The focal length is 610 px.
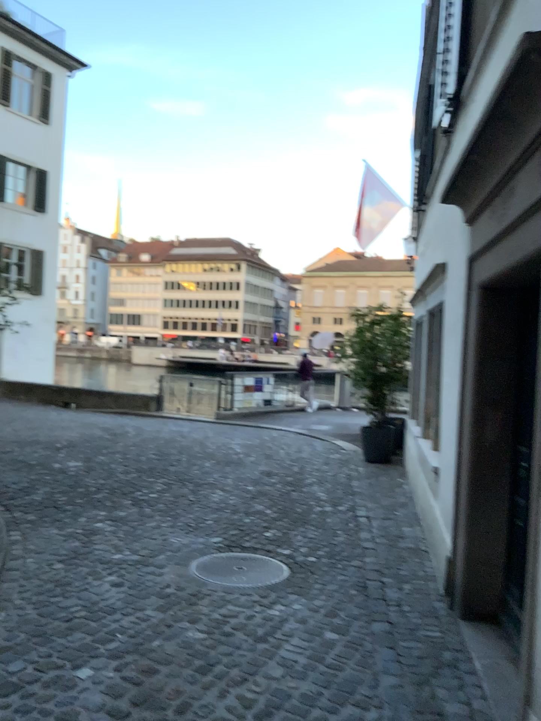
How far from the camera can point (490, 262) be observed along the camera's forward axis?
3094 millimetres

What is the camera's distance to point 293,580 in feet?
13.4

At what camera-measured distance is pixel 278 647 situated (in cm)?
309

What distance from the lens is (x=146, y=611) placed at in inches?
134

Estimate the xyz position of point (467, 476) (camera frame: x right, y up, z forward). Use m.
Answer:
(1.17, -0.73, 3.57)

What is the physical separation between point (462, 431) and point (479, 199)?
1.37 meters

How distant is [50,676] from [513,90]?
3.06 meters

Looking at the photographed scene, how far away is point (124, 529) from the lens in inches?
190

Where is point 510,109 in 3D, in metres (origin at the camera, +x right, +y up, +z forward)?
(0.96, 0.96, 2.40)

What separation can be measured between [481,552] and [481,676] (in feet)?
2.39

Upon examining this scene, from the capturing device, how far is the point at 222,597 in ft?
12.1

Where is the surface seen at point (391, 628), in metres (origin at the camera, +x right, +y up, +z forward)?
(0.69, -1.56, 3.43)

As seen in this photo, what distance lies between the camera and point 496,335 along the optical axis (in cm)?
355

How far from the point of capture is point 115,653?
2910mm

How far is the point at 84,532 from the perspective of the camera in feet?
15.3

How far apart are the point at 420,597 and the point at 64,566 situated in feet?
7.63
